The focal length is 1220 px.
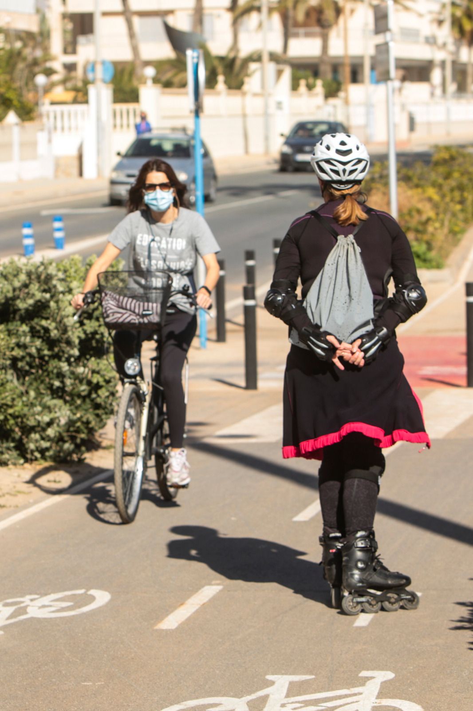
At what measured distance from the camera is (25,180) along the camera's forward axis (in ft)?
124

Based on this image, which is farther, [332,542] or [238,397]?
[238,397]

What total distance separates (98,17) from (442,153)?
18.3m

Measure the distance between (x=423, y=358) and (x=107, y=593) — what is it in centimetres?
742

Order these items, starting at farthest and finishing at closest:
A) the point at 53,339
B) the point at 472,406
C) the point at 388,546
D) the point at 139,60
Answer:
the point at 139,60 > the point at 472,406 > the point at 53,339 > the point at 388,546

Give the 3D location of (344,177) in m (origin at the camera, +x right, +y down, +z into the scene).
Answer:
(0.44, -0.72, 4.96)

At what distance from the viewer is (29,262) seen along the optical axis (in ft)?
25.7

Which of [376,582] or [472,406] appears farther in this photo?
[472,406]

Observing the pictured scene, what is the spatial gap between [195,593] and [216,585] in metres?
0.16

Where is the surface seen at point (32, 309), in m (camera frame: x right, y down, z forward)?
(-1.29, -0.29, 7.68)

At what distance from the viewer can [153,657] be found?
4.67m

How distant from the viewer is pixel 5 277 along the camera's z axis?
7711 mm

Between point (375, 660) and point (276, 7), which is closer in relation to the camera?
point (375, 660)

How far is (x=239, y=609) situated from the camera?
17.3 ft

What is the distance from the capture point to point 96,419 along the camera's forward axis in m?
7.95

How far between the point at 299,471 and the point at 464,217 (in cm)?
1610

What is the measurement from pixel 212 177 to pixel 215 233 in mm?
7223

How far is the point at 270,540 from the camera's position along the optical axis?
251 inches

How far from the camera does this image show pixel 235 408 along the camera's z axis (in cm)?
1030

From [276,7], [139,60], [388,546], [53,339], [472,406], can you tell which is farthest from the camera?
[276,7]

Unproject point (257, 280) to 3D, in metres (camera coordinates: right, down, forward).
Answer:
(0.31, -1.11, 18.14)

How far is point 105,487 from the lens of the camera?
763 cm

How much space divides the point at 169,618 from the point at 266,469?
9.85 ft
